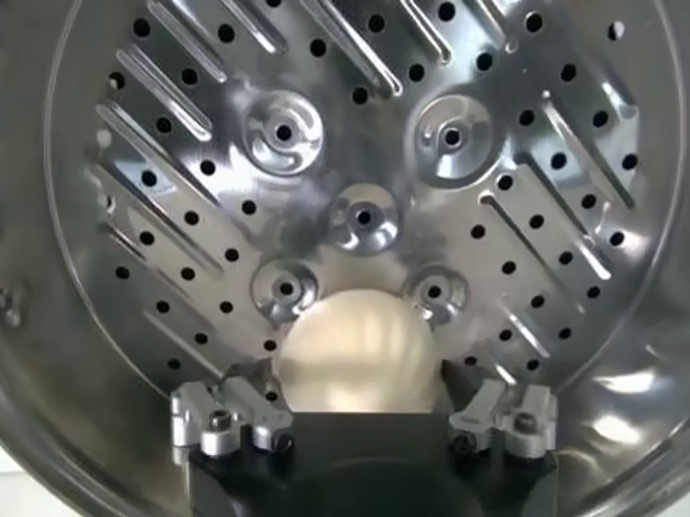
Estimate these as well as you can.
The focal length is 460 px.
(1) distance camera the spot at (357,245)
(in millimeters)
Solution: 216 mm
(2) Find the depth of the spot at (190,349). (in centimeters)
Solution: 23.8 cm
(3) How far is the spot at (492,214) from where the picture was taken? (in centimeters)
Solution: 21.3 cm
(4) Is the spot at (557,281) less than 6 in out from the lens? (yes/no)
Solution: No
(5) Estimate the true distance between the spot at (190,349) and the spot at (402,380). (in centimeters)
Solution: 11.1 cm
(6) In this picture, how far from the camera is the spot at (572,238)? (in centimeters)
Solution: 21.7 cm
